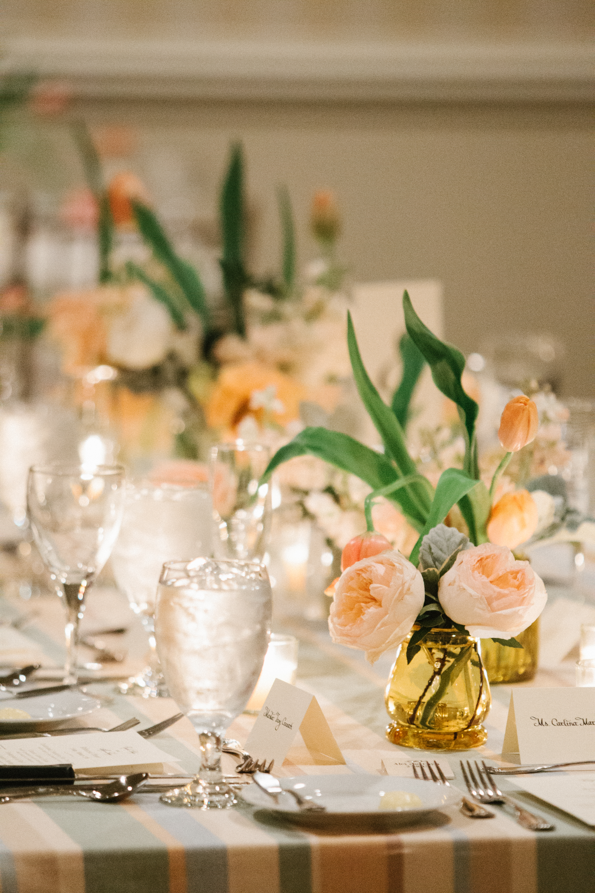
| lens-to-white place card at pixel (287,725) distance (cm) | 118 |
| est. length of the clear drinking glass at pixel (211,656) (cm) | 16 |
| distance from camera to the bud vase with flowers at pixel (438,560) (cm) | 121 |
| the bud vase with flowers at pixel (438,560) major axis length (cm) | 33 |
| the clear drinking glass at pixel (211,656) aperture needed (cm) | 7 |
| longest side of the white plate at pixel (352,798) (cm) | 14 |
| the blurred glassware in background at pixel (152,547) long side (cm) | 18 |
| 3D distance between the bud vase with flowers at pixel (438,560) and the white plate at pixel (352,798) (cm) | 21 |
